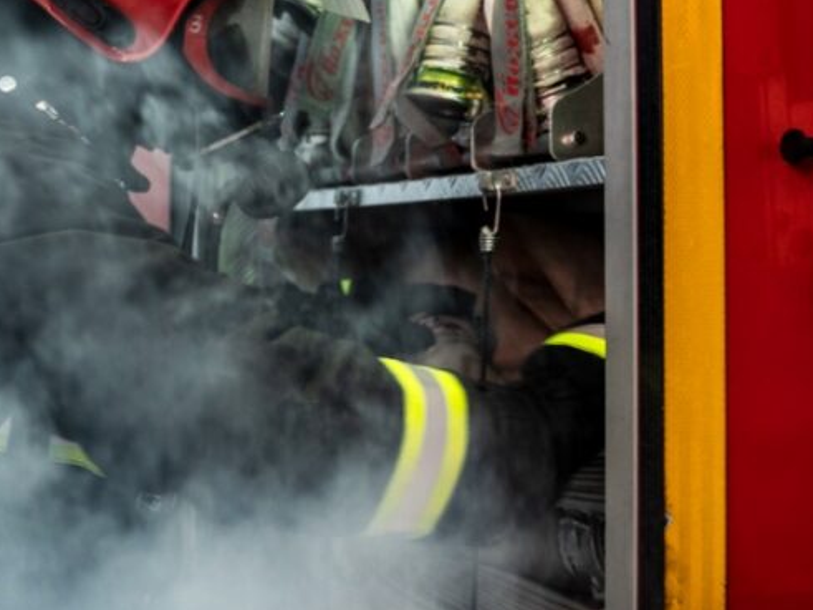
How much distance lies between the metal shelf at (464, 186) and the firefighter's dark jacket at (113, 300), point to point, in m? Digits only.
0.476
Which one is more distant from the lens: the metal shelf or the firefighter's dark jacket?
metal shelf
Tell me the distance from the viewpoint to the reflective yellow stripe at (423, 451). Report lengths in m. Digits only.
1.195
